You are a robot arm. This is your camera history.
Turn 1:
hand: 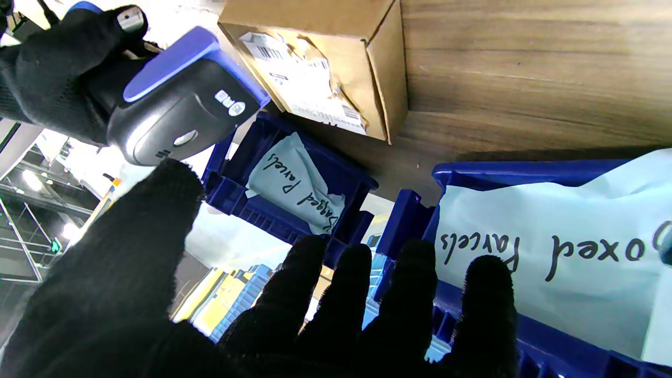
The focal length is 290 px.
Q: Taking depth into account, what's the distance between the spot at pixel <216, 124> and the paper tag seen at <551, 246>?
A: Measured in 3D, the distance from the spot at pixel <216, 124> to the paper tag seen at <551, 246> is 21.6 cm.
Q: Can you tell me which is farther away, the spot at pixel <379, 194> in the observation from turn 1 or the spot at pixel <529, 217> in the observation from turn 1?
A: Out of the spot at pixel <379, 194> in the observation from turn 1 and the spot at pixel <529, 217> in the observation from turn 1, the one further from the camera is the spot at pixel <379, 194> in the observation from turn 1.
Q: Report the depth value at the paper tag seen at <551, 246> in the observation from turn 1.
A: The paper tag seen at <551, 246> in the observation from turn 1 has a depth from the camera of 17.1 cm.
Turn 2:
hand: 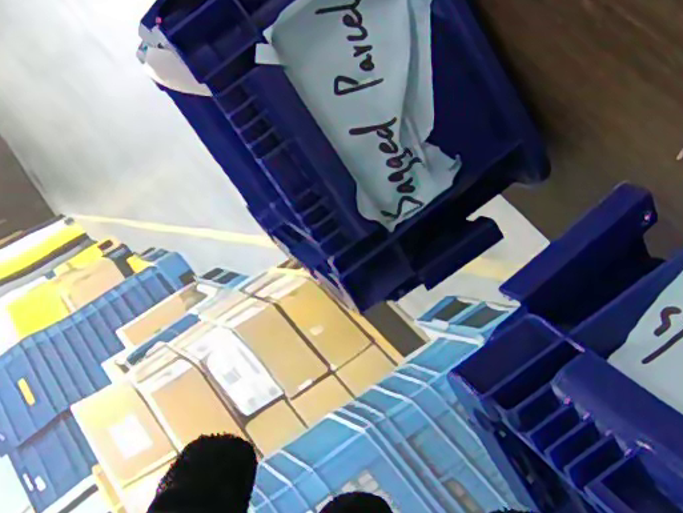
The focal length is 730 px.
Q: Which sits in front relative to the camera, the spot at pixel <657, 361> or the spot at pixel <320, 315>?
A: Weighing the spot at pixel <657, 361> against the spot at pixel <320, 315> for camera distance, the nearer is the spot at pixel <657, 361>.
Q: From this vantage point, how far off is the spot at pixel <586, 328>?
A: Looking through the camera, the spot at pixel <586, 328> is about 26.8 cm away.
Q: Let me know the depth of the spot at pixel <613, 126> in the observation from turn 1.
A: The camera is separated from the spot at pixel <613, 126> in the observation from turn 1 by 14.8 cm.
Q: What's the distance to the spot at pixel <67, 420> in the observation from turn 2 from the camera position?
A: The range from the camera to the spot at pixel <67, 420> in the observation from turn 2 is 57.7 cm.
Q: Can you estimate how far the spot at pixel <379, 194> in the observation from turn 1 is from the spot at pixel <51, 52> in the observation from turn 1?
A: The distance separating the spot at pixel <51, 52> in the observation from turn 1 and the spot at pixel <379, 194> in the observation from turn 1 is roughly 41.6 cm.
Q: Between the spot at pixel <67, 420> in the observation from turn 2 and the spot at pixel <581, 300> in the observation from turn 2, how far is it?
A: The spot at pixel <67, 420> in the observation from turn 2 lies at a distance from the spot at pixel <581, 300> in the observation from turn 2 of about 44.0 cm.
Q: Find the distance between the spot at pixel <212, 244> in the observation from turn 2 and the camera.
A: The spot at pixel <212, 244> in the observation from turn 2 lies at roughly 67.9 cm from the camera.
